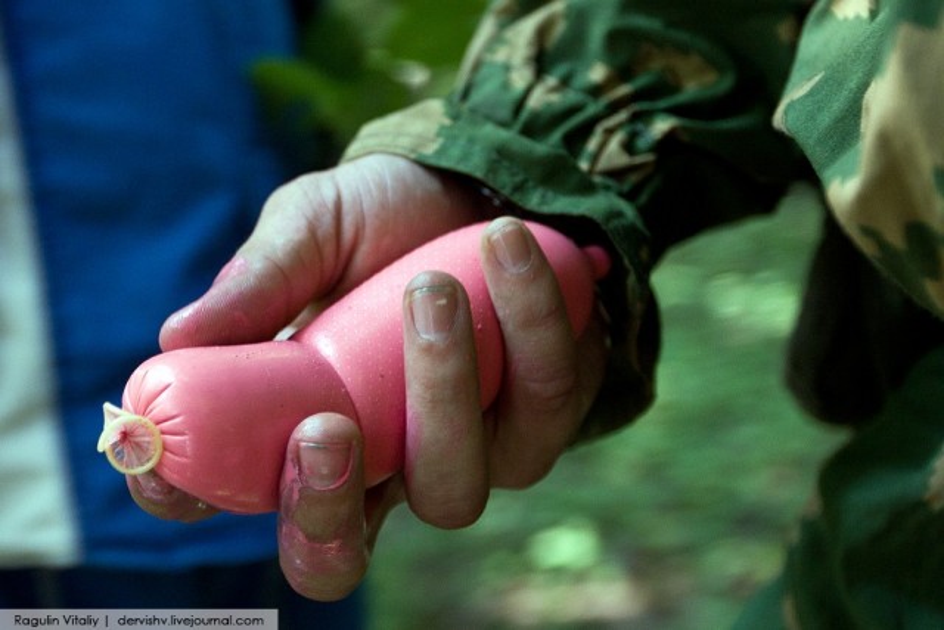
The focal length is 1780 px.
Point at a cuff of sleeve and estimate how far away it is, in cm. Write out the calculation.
Pixel: (558, 208)
Endpoints: (431, 102), (655, 362)
Apparent span = sqrt((655 - 431)^2 + (362 - 102)^2) = 343 px
Actual span: about 9.0 cm
Distance = focal length * actual span / apparent span = 1780 * 9.0 / 343 = 46.7 cm
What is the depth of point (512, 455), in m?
0.459
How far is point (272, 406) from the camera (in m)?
0.384
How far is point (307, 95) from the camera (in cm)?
58.5
